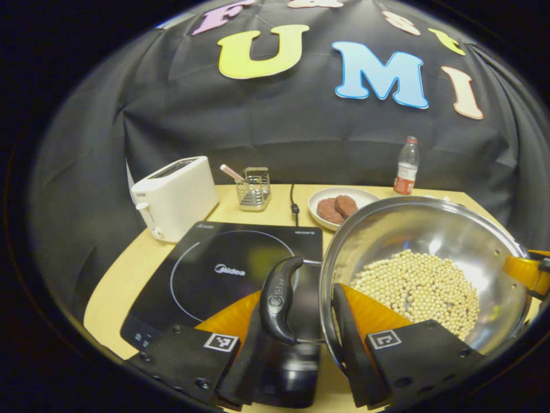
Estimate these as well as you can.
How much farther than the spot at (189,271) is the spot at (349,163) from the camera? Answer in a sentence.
The depth offset of the spot at (349,163) relative to the spot at (189,271) is 14.1 inches.
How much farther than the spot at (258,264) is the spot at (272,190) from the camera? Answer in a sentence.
The depth offset of the spot at (272,190) relative to the spot at (258,264) is 15.4 inches.
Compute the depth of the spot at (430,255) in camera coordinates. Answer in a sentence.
The spot at (430,255) lies at roughly 7.6 inches from the camera.
